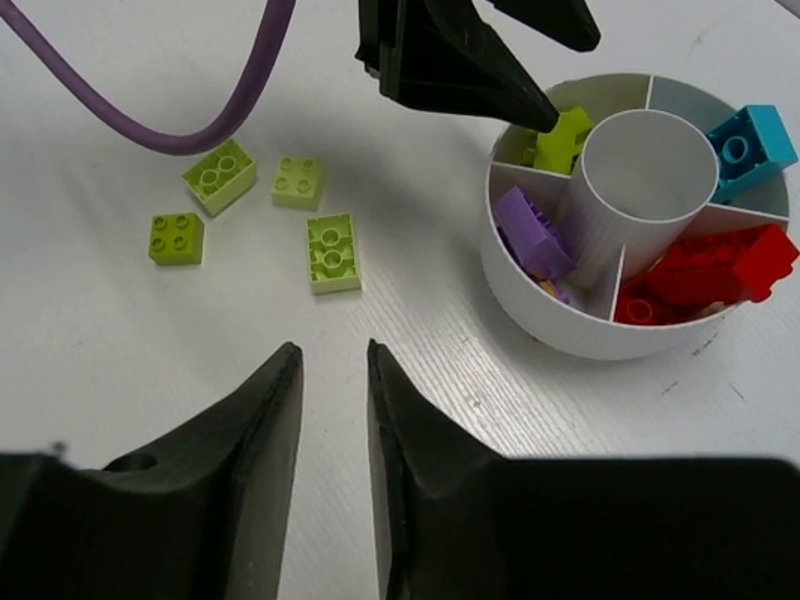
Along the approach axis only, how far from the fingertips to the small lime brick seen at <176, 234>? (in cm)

20.7 centimetres

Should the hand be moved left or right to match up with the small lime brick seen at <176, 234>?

Left

